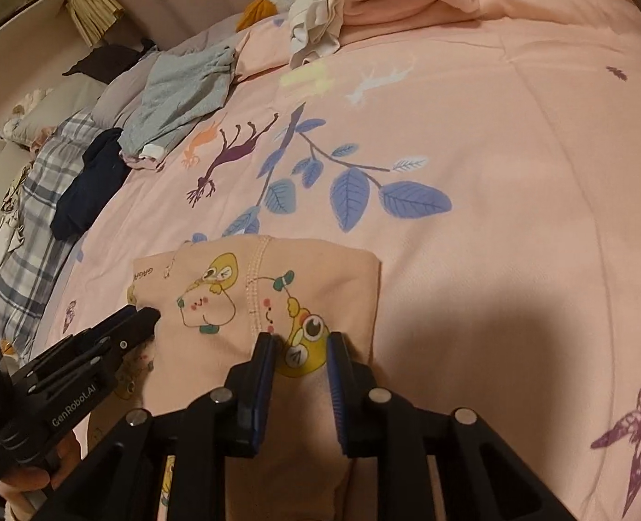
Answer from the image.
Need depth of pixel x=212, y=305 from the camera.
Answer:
Its depth is about 13.0 centimeters.
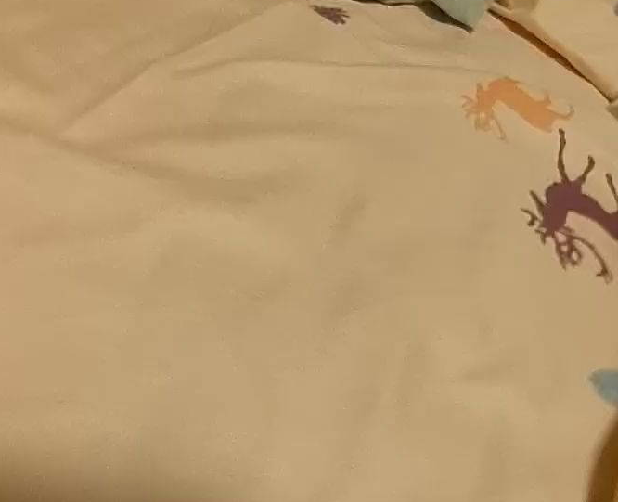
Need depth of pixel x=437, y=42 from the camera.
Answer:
Its depth is about 35.7 centimeters.
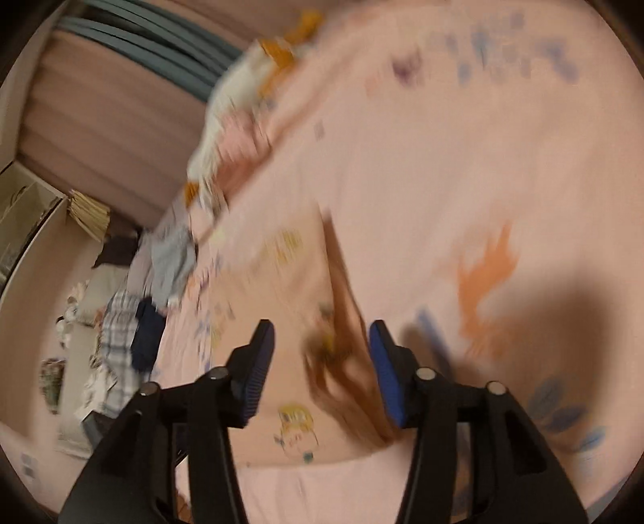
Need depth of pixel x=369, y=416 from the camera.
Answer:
Its depth is about 13.7 centimeters.
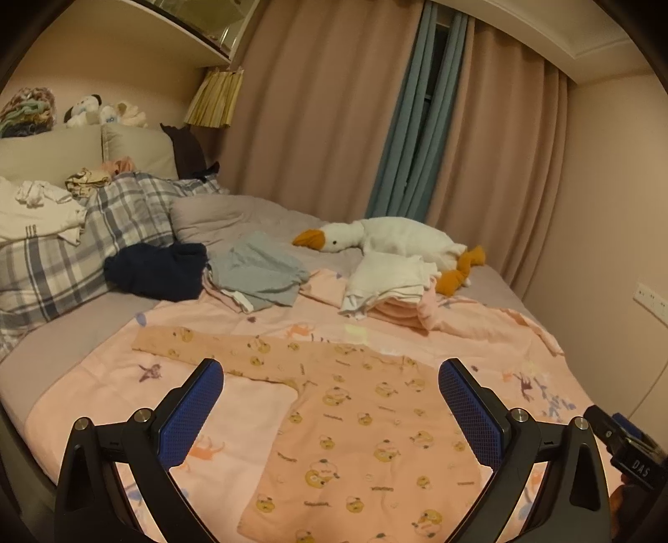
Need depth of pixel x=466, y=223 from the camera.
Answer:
Its depth is about 141.6 centimeters.
